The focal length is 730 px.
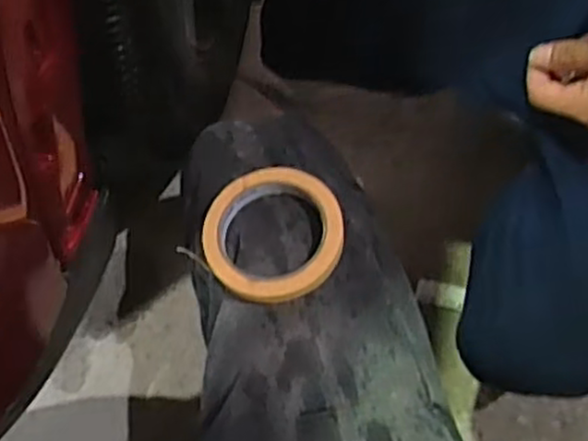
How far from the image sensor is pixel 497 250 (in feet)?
2.07

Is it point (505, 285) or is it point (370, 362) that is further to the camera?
point (505, 285)

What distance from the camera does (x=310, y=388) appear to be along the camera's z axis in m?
0.51

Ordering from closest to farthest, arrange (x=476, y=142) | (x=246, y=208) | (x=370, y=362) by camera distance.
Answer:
(x=370, y=362)
(x=246, y=208)
(x=476, y=142)

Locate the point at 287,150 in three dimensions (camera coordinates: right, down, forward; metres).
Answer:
(-0.005, -0.057, 0.596)

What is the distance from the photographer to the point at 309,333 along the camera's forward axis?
51.8 centimetres

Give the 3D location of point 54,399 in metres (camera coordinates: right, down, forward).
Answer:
(-0.271, 0.204, 0.813)

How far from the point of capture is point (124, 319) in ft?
2.74

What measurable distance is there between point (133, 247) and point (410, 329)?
0.40 m

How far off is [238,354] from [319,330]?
0.06 m

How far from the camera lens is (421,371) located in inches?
21.10

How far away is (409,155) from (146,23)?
48.9 centimetres

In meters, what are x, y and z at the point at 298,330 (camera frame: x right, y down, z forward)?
(0.003, 0.079, 0.519)

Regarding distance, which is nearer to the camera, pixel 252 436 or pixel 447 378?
pixel 252 436

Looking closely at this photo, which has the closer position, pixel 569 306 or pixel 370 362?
pixel 370 362

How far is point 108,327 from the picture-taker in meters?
0.83

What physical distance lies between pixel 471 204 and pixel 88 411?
19.29 inches

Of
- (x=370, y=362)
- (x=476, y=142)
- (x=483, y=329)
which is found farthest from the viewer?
(x=476, y=142)

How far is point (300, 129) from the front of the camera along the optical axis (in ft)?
2.04

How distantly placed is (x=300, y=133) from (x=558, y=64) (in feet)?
0.69

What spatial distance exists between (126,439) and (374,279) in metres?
0.41

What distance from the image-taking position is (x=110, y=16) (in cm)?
42.5

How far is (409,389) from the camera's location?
0.52 meters
